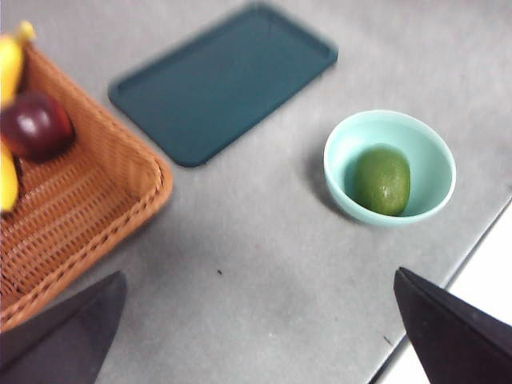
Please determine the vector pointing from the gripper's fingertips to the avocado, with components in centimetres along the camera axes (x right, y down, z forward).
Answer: 11.4, -4.2, 22.0
